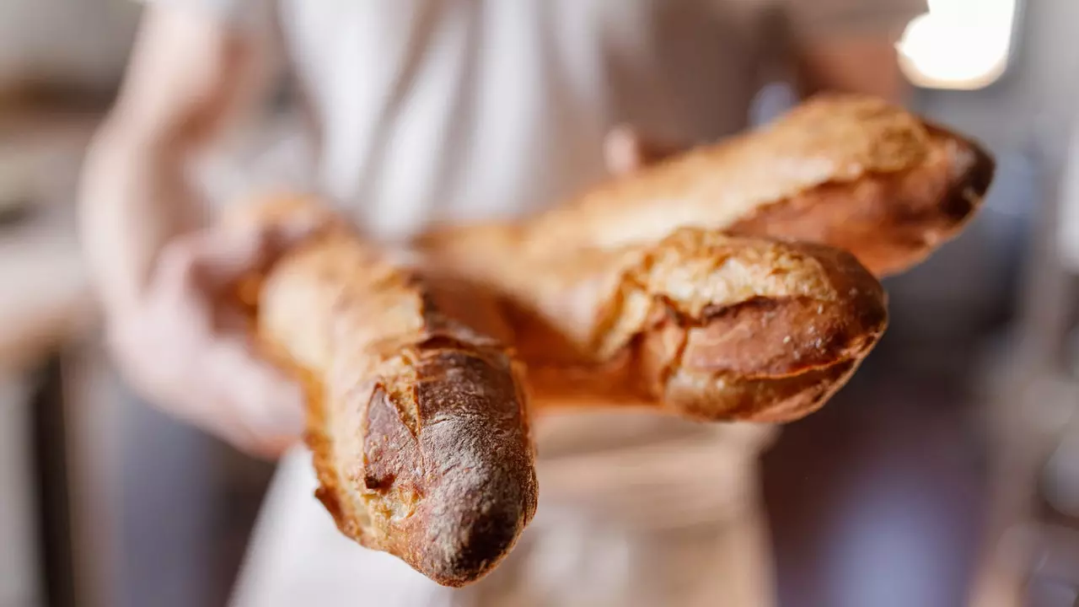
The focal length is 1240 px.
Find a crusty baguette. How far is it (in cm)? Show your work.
Position in the image: (781, 190)
Edges: (431, 238), (991, 164)
Span in pixels = sqrt((991 - 431)**2 + (238 - 164)**2) = 565 px
Real span ~ 25.0 cm
Distance = focal length * real span / span in pixels = 1240 * 25.0 / 565 = 54.9 cm
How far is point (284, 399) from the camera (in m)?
0.624
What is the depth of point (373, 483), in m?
0.435
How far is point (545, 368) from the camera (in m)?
0.547
